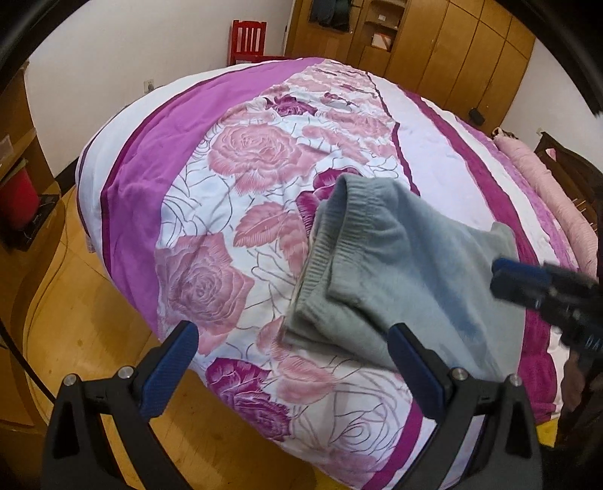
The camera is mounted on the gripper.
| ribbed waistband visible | Yes. |
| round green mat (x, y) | Not in frame. |
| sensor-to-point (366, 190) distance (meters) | 0.177 |
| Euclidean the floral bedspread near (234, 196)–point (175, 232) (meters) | 0.065 |
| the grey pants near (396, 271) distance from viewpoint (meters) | 0.181 |
